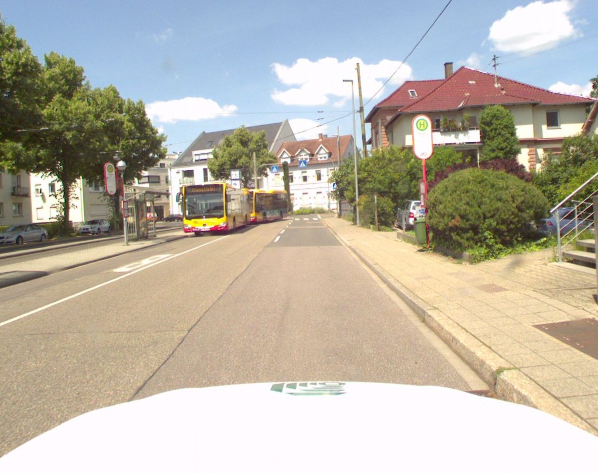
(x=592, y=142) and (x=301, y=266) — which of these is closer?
(x=301, y=266)

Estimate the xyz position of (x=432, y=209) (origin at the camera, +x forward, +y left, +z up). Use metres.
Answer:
(11.34, -3.29, 0.68)

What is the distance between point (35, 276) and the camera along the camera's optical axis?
12.0 meters

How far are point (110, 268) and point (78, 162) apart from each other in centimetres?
3342

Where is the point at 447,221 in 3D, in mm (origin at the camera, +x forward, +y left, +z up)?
(10076, -3239, 336)

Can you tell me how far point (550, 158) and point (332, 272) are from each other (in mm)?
23209

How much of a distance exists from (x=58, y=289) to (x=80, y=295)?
3.98 feet

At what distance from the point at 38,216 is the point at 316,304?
6310 cm

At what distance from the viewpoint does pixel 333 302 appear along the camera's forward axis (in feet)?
24.0

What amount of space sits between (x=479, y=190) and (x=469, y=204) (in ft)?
1.46

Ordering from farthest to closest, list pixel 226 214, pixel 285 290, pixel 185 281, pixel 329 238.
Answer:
pixel 226 214
pixel 329 238
pixel 185 281
pixel 285 290

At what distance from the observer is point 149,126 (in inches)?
1831

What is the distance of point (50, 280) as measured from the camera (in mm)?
11117

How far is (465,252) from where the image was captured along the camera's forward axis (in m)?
9.84

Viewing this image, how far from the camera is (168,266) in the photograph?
12.6 m

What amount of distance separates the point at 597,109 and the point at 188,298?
32.1m

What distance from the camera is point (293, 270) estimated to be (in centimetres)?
1082

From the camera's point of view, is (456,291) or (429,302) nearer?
(429,302)

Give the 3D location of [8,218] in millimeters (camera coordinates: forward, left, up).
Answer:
(46916, 29329, 1868)

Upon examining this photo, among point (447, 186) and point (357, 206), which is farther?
point (357, 206)

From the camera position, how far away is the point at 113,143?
146 ft

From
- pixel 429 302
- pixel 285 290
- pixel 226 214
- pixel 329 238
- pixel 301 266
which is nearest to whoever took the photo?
pixel 429 302

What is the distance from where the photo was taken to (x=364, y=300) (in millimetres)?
7404
